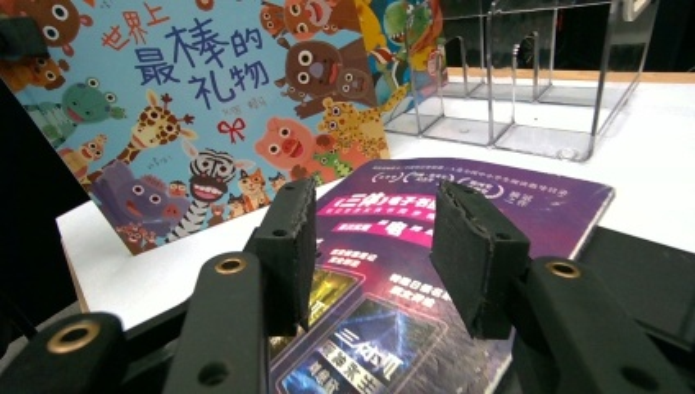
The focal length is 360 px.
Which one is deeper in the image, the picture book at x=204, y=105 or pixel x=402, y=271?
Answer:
The picture book at x=204, y=105.
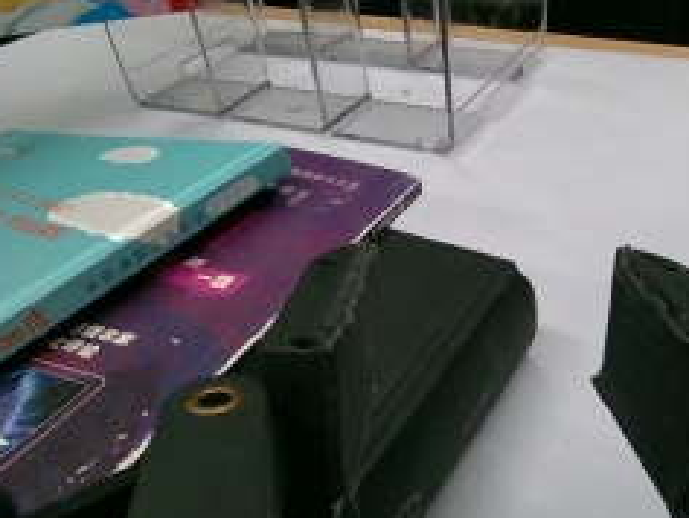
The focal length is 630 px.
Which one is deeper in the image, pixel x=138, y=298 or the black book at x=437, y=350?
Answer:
Pixel x=138, y=298.
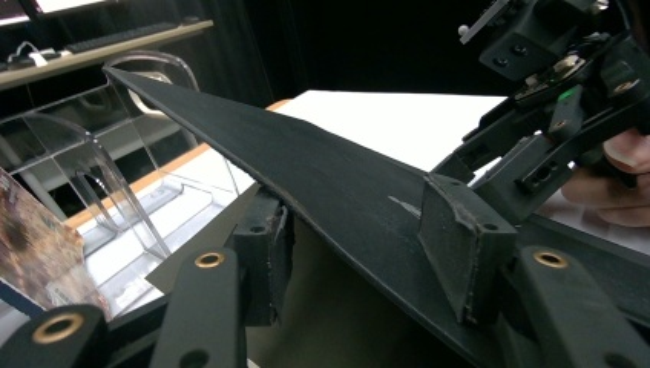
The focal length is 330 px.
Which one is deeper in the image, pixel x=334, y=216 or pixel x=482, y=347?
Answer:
Pixel x=334, y=216.
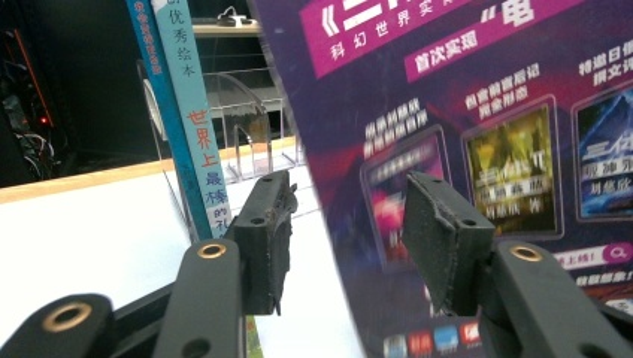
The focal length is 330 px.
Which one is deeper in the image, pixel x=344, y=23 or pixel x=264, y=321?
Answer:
Pixel x=264, y=321.
